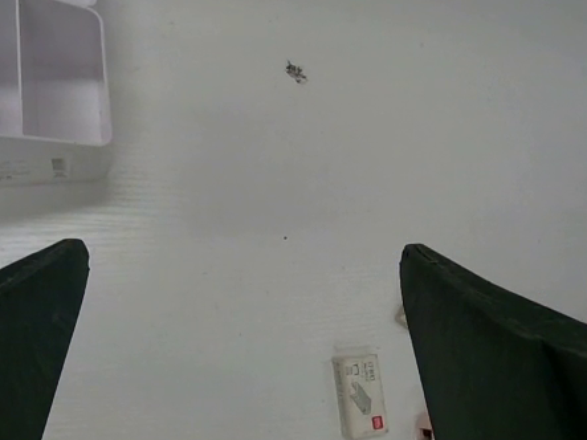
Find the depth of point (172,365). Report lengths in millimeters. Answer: roughly 349 millimeters
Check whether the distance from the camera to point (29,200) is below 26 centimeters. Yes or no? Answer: no
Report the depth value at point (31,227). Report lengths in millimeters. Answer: roughly 337 millimeters
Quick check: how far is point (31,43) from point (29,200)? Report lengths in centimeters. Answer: roughly 10 centimeters
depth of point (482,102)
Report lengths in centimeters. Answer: roughly 50 centimeters
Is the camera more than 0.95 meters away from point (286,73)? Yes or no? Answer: no
